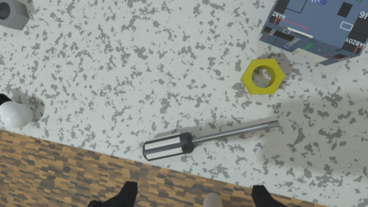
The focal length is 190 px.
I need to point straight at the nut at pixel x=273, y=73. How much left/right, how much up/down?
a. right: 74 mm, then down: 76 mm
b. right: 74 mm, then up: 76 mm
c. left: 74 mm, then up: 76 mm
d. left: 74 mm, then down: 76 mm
b. right: 74 mm, then up: 76 mm
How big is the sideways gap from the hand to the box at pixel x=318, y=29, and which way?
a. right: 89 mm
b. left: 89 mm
a. right: 89 mm
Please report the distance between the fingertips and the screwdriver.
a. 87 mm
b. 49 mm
b. 49 mm
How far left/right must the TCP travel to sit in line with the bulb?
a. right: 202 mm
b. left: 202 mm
b. left: 202 mm
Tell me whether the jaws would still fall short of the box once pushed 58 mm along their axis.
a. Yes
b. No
b. No
